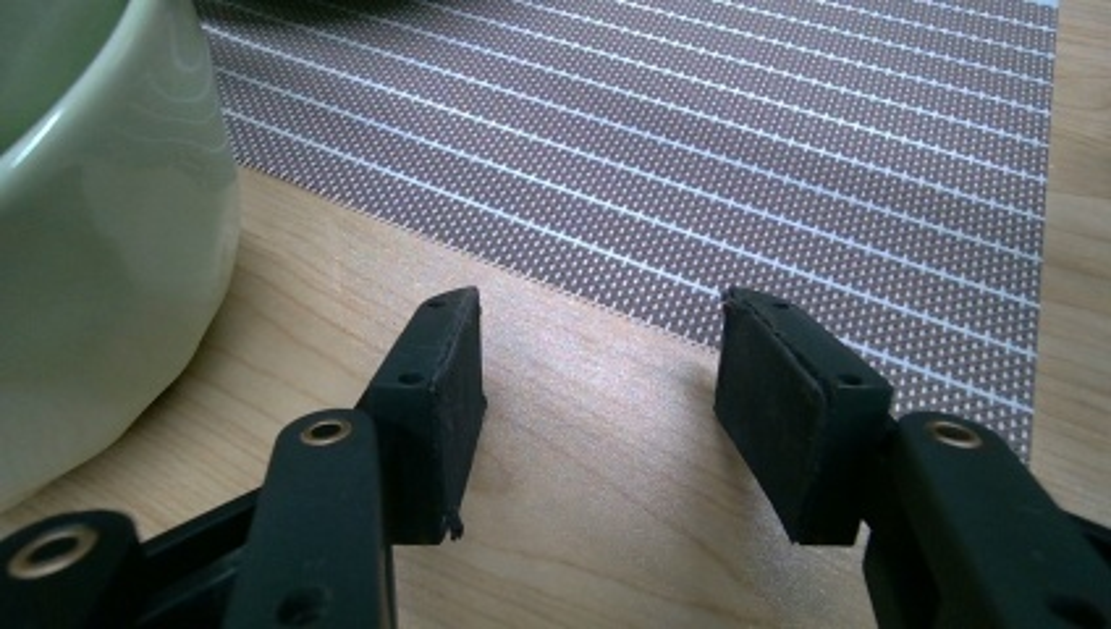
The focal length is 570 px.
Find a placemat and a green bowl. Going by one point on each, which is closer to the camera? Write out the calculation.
Placemat: pixel (661, 150), depth: about 14.2 cm
Green bowl: pixel (116, 166), depth: about 6.5 cm
Comparison: 6.5 < 14.2
Closer: green bowl
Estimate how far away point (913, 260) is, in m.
0.124
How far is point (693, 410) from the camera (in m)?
0.109
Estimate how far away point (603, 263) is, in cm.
12.5
